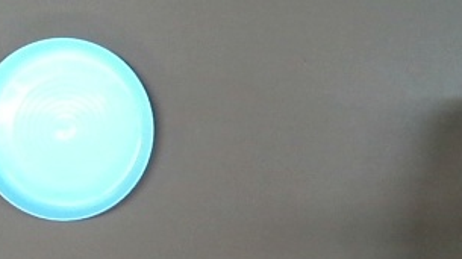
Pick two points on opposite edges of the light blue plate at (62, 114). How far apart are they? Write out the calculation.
Real span ≈ 18.5 cm
Edges: (63, 38), (63, 220)
Apparent span = 220 - 38 = 182 px
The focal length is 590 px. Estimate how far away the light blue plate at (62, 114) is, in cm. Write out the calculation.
Distance = focal length × real span / apparent span = 590 × 18.5 / 182 = 60.0 cm
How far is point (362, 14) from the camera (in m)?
0.597
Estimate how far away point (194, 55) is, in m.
0.606
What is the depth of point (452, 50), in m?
0.598
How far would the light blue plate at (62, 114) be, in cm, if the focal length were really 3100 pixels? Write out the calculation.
Distance = focal length × real span / apparent span = 3100 × 18.5 / 182 = 315.1 cm
